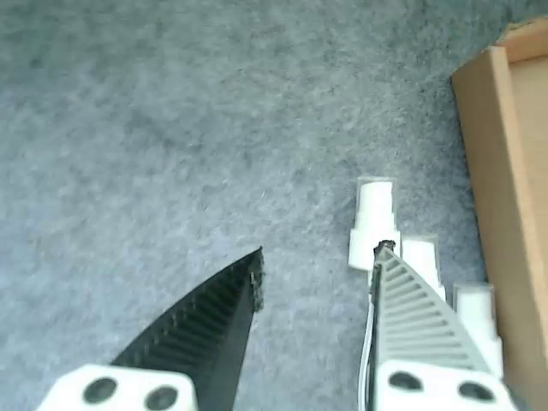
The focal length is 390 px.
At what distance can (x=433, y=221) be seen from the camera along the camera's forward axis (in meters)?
0.19

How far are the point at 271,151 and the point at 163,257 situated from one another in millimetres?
76

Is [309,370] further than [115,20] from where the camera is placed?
Yes

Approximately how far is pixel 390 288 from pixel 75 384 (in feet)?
0.26

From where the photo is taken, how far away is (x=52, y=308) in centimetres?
20.2

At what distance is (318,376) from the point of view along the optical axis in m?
0.20

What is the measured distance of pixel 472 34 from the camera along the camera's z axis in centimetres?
17.4

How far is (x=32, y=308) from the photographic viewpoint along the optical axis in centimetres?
20.2

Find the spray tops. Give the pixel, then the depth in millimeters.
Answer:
(374, 224), 172 millimeters

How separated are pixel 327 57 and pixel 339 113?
2.6 centimetres

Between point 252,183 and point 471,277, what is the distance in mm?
117

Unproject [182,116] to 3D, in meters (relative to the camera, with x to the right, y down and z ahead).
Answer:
(-0.043, -0.042, 0.185)

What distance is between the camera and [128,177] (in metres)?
0.19

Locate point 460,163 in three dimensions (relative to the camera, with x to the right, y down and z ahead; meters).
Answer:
(0.088, -0.019, 0.183)

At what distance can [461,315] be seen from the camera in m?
0.18

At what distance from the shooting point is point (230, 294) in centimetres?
11.3
